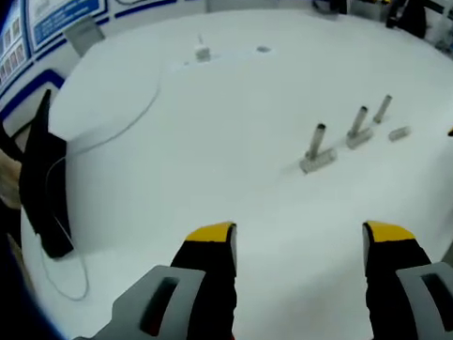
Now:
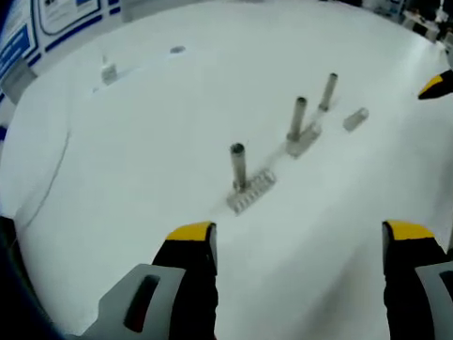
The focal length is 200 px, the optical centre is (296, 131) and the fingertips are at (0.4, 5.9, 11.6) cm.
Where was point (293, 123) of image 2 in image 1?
[354, 124]
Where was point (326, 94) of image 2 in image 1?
[381, 110]
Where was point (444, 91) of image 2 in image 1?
out of view
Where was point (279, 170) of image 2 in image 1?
[339, 154]
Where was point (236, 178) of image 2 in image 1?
[310, 150]
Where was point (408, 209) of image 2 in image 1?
[423, 216]
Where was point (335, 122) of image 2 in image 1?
[383, 132]
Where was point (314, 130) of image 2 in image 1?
[367, 133]
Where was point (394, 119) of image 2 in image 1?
[430, 141]
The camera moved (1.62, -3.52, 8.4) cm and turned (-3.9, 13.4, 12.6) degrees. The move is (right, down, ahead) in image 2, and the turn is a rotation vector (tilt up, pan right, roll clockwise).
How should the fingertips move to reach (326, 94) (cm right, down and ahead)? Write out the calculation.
In image 1: (381, 110)
Lens distortion: small
With the camera's turn undone = (381, 110) rotated by (3.9, -13.4, -12.6) degrees = (323, 86)
Parallax in y = 86 - 94 = -8 px, too small to triangulate
Depth ≈ 27.3 cm
Right of the camera ≈ 4.3 cm
Down from the camera ≈ -5.2 cm
From the fingertips = (right, down, depth) - fingertips = (4.3, -5.2, 27.3) - (0.4, 5.9, 11.6) = (3.9, -11.1, 15.7) cm
If I closed now, would that point be between the fingertips? no
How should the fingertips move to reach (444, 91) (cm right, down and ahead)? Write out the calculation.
In image 1: out of view, so can't triangulate
Depth ≈ 22.4 cm
Right of the camera ≈ 21.2 cm
Down from the camera ≈ -5.7 cm
From the fingertips = (right, down, depth) - fingertips = (21.2, -5.7, 22.4) - (0.4, 5.9, 11.6) = (20.8, -11.6, 10.8) cm
If I closed now, would that point be between the fingertips? no
